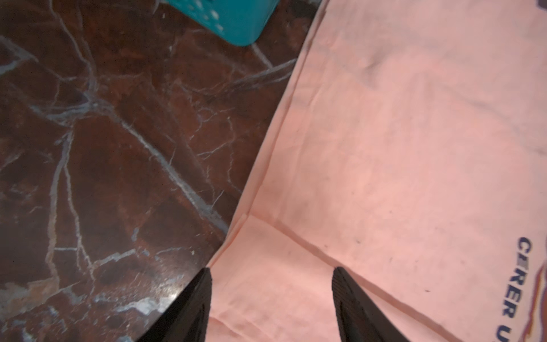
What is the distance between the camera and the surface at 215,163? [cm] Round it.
14 centimeters

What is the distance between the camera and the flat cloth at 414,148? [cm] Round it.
16 centimeters

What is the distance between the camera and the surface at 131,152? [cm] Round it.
13 centimeters

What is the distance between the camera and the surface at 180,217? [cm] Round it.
13 centimeters

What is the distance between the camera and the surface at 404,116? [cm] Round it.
16 centimeters

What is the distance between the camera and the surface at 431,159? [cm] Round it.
16 centimeters

